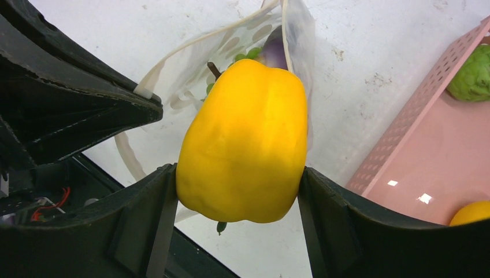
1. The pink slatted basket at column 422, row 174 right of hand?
yes
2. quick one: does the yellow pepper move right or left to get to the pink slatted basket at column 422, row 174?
right
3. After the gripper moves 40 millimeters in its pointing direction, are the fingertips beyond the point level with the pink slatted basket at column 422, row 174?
no
